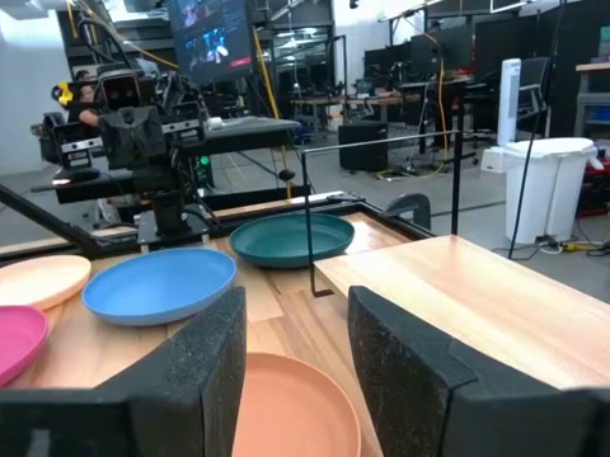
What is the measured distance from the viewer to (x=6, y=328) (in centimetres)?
45.7

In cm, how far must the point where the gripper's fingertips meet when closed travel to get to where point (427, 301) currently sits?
32.6

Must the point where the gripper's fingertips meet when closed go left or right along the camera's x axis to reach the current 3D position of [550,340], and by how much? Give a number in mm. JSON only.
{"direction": "right", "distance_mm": 196}

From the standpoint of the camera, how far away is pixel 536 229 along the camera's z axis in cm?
268.7

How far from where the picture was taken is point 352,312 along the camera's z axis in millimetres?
103

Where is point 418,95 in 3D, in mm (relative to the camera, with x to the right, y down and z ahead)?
(1135, -1340, 4284)

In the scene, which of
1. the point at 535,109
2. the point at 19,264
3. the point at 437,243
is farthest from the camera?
the point at 535,109

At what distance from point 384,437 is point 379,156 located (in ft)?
14.014

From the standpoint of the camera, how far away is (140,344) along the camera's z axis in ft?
1.414

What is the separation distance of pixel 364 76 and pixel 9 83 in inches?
150.59

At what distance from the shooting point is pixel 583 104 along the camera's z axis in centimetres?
387.3

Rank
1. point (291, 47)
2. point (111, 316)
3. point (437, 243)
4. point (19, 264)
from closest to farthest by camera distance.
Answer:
point (111, 316)
point (437, 243)
point (19, 264)
point (291, 47)

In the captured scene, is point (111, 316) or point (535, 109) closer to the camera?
point (111, 316)

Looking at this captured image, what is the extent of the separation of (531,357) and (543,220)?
265.6 centimetres

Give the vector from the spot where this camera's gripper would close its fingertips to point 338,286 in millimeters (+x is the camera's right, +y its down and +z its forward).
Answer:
(35, 42, 335)

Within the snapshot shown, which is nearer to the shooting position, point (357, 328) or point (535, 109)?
point (357, 328)

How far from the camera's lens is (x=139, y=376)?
0.192 feet

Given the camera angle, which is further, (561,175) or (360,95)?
(360,95)

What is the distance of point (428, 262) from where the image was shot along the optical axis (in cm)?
49.8

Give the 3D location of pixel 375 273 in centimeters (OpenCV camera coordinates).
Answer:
(7.8, 5.1, 47.1)

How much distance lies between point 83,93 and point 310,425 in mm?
490

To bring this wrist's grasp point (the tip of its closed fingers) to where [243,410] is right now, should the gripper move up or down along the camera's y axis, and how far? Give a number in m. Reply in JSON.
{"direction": "down", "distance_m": 0.132}

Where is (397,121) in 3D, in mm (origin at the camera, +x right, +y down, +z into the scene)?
(983, -1161, 4573)

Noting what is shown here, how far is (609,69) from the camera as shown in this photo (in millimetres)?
3618

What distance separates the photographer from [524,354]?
13.05 inches

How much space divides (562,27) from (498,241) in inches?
106.32

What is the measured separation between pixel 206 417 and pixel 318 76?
5160 millimetres
